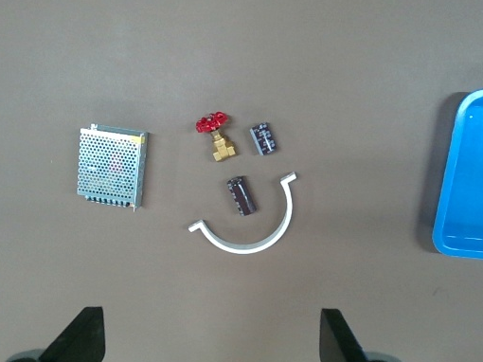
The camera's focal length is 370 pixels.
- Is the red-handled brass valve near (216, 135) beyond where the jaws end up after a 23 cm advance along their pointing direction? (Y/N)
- Y
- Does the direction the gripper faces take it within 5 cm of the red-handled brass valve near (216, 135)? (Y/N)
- N
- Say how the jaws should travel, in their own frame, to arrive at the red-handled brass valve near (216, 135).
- left 2.0 cm / up 11.0 cm / forward 42.6 cm
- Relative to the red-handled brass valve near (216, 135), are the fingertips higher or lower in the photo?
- lower
